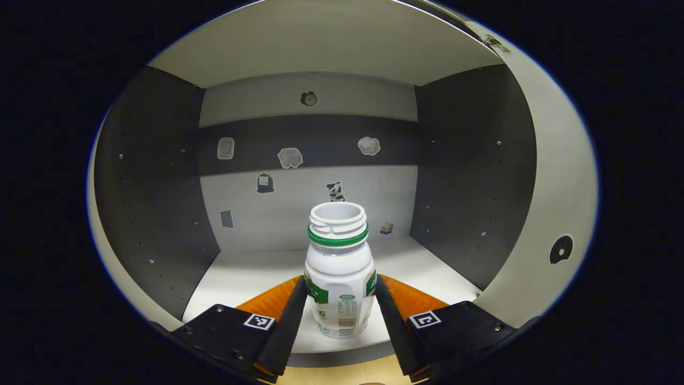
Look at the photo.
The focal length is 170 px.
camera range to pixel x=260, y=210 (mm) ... 321
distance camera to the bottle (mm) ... 90
